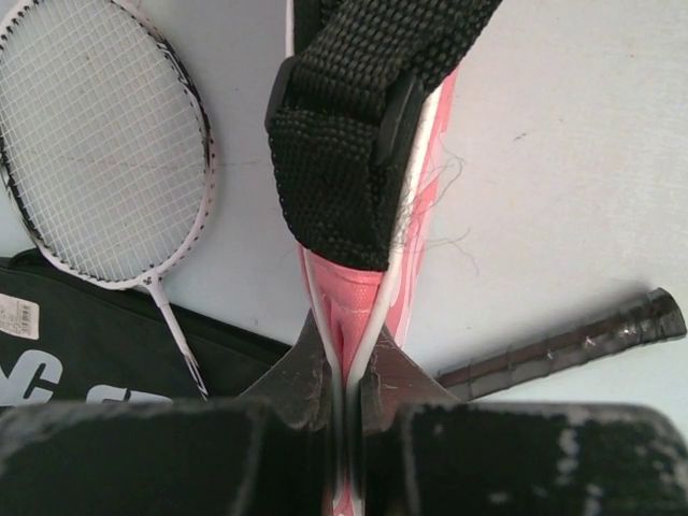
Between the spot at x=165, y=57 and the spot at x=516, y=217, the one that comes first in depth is the spot at x=516, y=217.
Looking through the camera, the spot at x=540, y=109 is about 28.6cm away.
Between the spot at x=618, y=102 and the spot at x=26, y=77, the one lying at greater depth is the spot at x=26, y=77.
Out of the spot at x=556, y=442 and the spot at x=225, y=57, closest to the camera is the spot at x=556, y=442.
